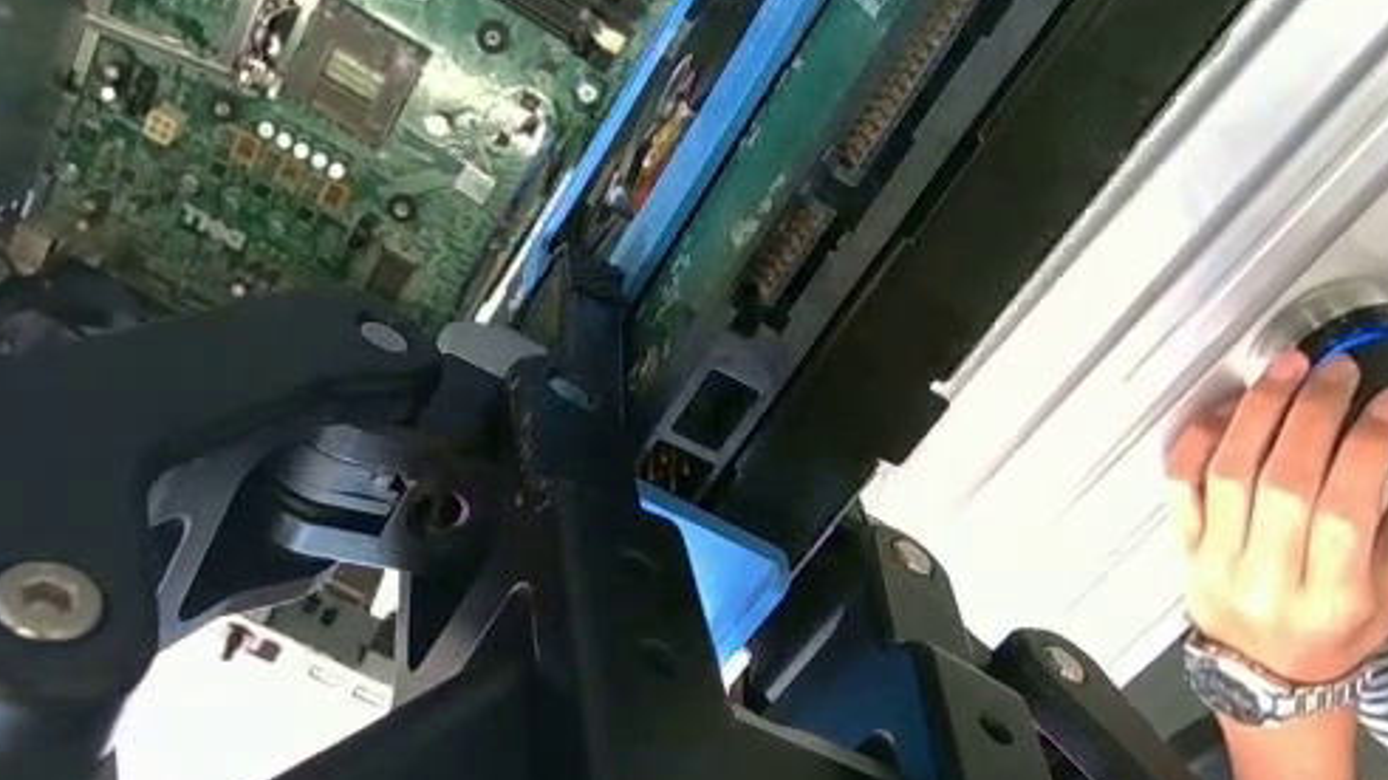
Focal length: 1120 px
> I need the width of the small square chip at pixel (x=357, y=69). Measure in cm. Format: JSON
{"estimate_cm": 4.1}
